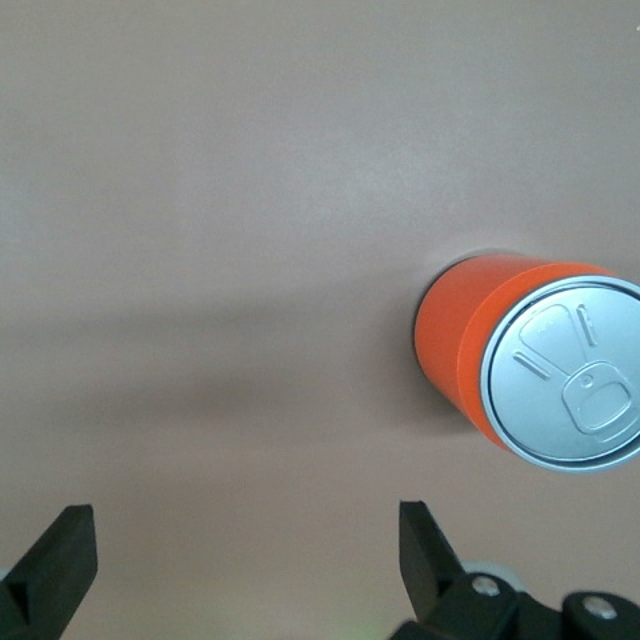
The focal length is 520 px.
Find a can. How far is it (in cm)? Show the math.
Location: (559, 356)
Endpoints: (504, 447), (594, 266)
Apparent size = √((594 - 504)² + (447 - 266)²) = 202 px
Real size ≈ 16.2 cm
Distance from the camera = focal length × real size / apparent size = 520 × 16.2 / 202 = 41.7 cm
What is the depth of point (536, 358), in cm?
41.4
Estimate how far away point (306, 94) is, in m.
0.575
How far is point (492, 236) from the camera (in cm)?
59.5
